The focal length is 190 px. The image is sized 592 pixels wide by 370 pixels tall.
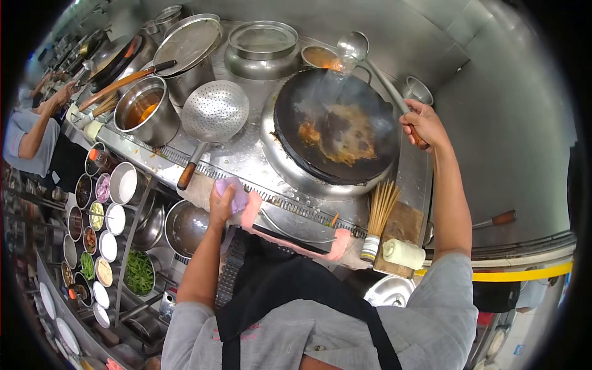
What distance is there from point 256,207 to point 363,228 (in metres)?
0.413

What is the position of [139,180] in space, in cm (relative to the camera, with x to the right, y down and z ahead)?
(-56.8, -3.5, 53.6)

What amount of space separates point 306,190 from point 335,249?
223mm

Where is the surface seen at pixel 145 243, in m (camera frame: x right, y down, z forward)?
(-0.749, 0.274, 0.721)

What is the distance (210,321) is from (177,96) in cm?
79.3

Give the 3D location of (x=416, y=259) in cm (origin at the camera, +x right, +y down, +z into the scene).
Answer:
(44.7, 25.2, 54.0)

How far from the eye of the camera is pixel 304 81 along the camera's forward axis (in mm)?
593

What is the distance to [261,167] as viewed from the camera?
664mm

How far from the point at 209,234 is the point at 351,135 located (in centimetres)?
58.0

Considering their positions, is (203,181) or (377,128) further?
(377,128)

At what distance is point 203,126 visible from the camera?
628 mm

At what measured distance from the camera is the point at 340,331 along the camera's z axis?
19.2 cm

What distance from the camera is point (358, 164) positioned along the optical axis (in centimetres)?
61.4

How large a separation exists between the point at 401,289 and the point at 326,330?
72.0 centimetres

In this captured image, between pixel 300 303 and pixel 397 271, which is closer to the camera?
pixel 300 303

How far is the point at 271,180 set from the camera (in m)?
0.662

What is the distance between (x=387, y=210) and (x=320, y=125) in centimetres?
38.8

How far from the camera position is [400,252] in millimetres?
532

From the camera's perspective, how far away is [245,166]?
25.81 inches

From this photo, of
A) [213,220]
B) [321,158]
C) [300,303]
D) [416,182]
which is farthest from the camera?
[416,182]

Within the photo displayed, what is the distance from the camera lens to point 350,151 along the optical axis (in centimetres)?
64.1

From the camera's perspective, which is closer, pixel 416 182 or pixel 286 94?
pixel 286 94

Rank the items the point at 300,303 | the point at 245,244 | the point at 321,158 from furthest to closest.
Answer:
the point at 245,244, the point at 321,158, the point at 300,303
